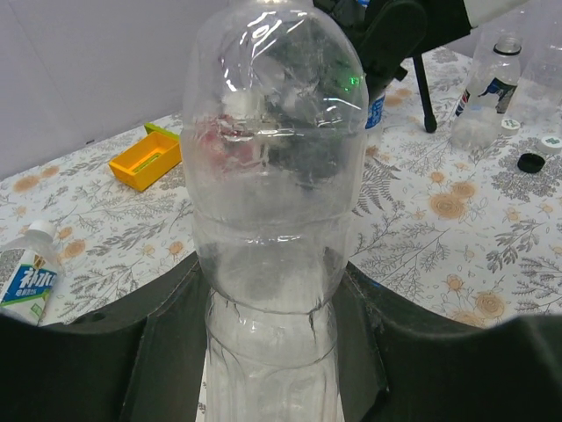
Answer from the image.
[request] For this image, determine the depth of pixel x=350, y=363. [m]
[reply] 0.101 m
[request] Is pixel x=103, y=229 less than 0.2 m away from where the picture was taken? Write 1 for yes and 0 for no.
[reply] 0
[request] What depth does the camera see pixel x=251, y=107 at, in m?
[reply] 0.089 m
[request] How far away does pixel x=301, y=401 sit from the point where this was shot, in m?
[reply] 0.107 m
[request] From the camera's point of view, is pixel x=269, y=324 more than 0.08 m away? Write 1 for yes and 0 for no.
[reply] 1
